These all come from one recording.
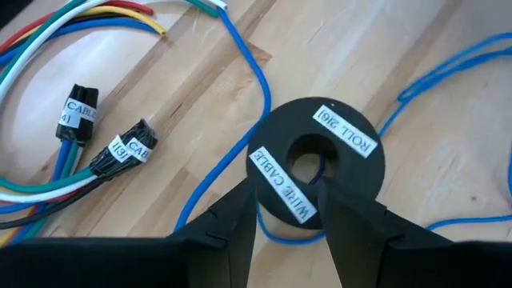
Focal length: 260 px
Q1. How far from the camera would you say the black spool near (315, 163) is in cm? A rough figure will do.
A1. approx. 16 cm

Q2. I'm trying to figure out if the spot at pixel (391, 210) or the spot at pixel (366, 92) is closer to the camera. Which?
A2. the spot at pixel (391, 210)

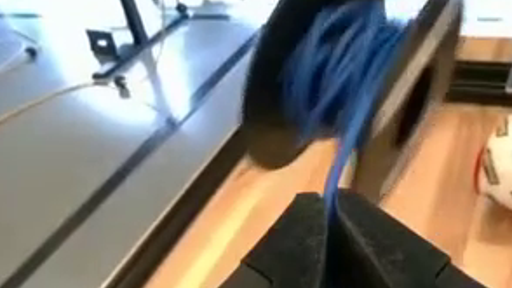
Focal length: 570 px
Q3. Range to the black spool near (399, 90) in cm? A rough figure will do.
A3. approx. 14 cm

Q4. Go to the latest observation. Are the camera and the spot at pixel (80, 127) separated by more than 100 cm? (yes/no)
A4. yes

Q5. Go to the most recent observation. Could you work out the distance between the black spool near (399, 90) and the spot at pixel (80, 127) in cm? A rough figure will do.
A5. approx. 260 cm

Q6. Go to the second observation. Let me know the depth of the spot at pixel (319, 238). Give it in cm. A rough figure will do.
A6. approx. 8 cm

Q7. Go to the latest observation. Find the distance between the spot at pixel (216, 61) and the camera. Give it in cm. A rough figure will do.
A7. approx. 287 cm

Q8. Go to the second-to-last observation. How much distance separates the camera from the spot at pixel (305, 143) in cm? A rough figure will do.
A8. approx. 14 cm

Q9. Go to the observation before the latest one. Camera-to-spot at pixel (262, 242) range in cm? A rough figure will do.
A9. approx. 15 cm

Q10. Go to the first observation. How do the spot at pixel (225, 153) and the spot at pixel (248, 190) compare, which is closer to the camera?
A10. the spot at pixel (248, 190)

